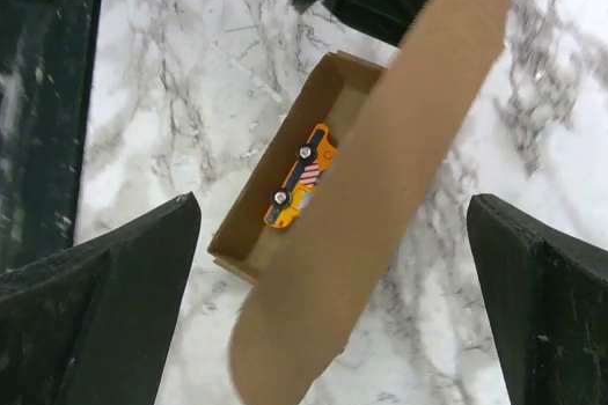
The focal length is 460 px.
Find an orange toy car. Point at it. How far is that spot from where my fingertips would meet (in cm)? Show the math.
Where the fingertips would meet: at (332, 202), depth ≈ 14.9 cm
Orange toy car: at (316, 155), depth ≈ 35.8 cm
Forward = object depth − fingertip depth = 35.8 − 14.9 = 20.9 cm
Right of the fingertips ≈ -2.2 cm
Down from the fingertips ≈ -1.1 cm
Distance = √(forward² + right² + down²) = √(20.9² + (-2.2)² + (-1.1)²) = 21.0 cm
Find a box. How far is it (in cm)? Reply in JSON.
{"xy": [243, 245], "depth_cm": 34.7}
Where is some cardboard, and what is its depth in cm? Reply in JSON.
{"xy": [306, 303], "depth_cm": 18.4}
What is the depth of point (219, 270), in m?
0.36
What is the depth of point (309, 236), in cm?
18.3
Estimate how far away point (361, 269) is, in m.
0.20
